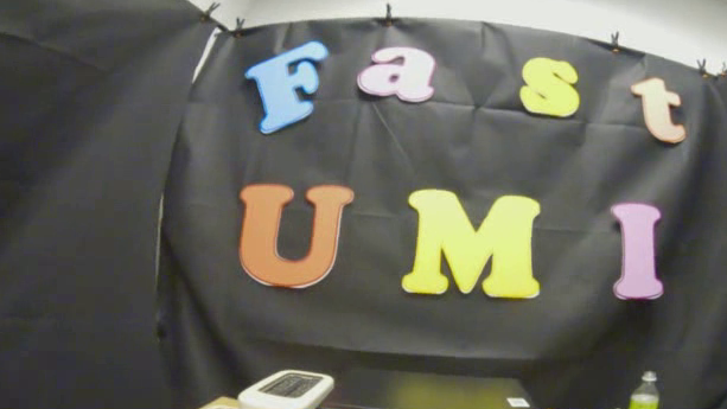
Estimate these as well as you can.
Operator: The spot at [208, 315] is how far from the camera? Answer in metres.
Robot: Approx. 0.96 m.
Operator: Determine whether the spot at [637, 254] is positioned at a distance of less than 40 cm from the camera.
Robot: No.
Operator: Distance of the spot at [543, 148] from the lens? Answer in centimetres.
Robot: Approx. 99 cm.
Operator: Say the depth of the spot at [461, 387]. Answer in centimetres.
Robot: Approx. 57 cm.
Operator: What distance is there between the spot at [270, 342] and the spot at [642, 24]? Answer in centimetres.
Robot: Approx. 185 cm.
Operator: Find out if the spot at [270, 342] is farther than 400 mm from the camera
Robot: Yes.
